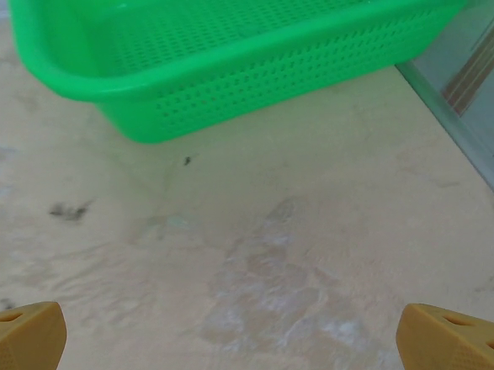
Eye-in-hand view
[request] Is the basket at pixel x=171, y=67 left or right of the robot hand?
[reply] Left
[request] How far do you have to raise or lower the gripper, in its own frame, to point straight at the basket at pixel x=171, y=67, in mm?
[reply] Up: 55mm
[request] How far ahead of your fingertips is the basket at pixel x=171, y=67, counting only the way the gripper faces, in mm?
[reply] 130mm
